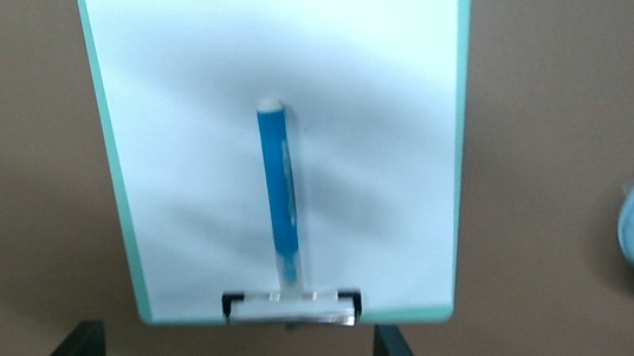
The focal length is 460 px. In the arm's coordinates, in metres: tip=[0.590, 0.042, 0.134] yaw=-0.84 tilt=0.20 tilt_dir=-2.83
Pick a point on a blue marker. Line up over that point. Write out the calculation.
Blue marker: at (272, 122)
Going straight down, the gripper lands at: (270, 204)
Offset right in the picture ≈ 0.002 m
Offset up in the picture ≈ 0.052 m
Picture right, in the arm's axes = (cos(yaw), sin(yaw)) = (cos(-0.84), sin(-0.84)) = (0.667, -0.745)
Picture up, in the arm's axes = (-sin(yaw), cos(yaw)) = (0.745, 0.667)
Move = offset right × picture right + offset up × picture up = 0.002 × (0.667, -0.745) + 0.052 × (0.745, 0.667) = (0.040, 0.033) m
Target = tip + move = (0.590, 0.042) + (0.040, 0.033) = (0.630, 0.075) m
Distance to move = √(0.040² + 0.033²) = 0.052 m
Already lined up (within 0.02 m)? 0.052 ≥ 0.02, so no
